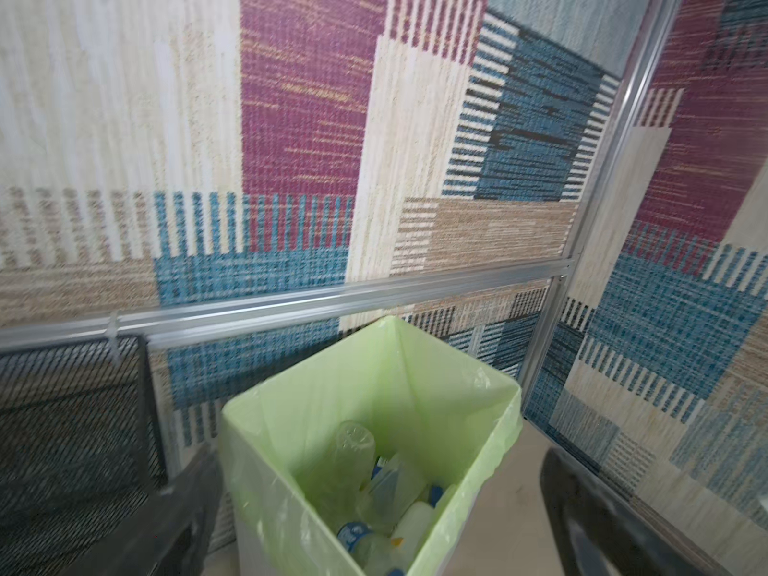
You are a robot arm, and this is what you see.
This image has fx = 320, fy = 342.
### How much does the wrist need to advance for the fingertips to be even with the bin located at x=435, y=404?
29.0 cm in the pointing direction.

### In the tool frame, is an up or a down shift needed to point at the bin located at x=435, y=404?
Shift down.

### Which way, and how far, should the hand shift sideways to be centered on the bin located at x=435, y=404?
8.6 cm right, more or less.

